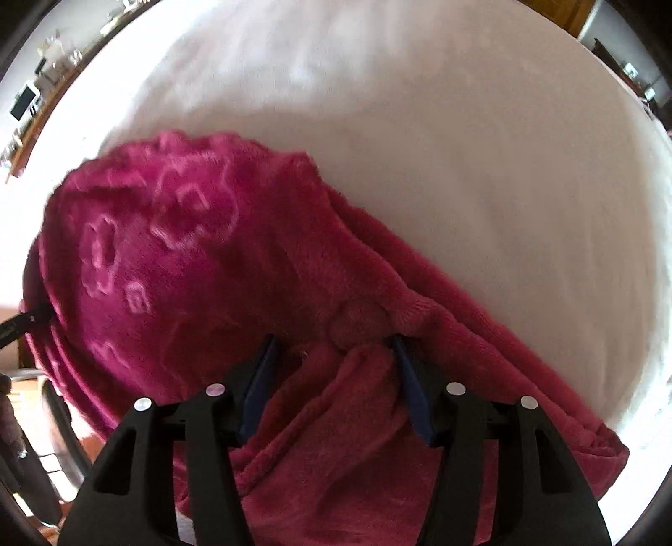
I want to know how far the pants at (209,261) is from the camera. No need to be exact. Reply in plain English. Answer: The distance from the camera to the pants at (209,261) comes out to 124 millimetres.
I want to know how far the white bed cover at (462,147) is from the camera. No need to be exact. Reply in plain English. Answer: The distance from the camera to the white bed cover at (462,147) comes out to 132 millimetres.
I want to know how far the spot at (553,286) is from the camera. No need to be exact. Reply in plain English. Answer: The distance from the camera to the spot at (553,286) comes out to 112 millimetres.
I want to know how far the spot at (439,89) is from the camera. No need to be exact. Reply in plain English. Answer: The distance from the camera to the spot at (439,89) comes out to 138 millimetres.
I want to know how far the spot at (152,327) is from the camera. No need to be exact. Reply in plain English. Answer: The distance from the camera to the spot at (152,327) comes out to 126 millimetres.
